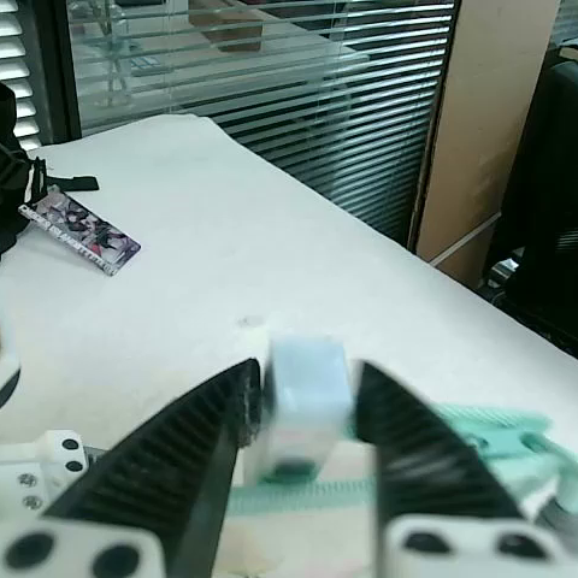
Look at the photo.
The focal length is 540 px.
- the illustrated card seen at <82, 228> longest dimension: 3.7 inches
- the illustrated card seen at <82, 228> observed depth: 19.4 inches
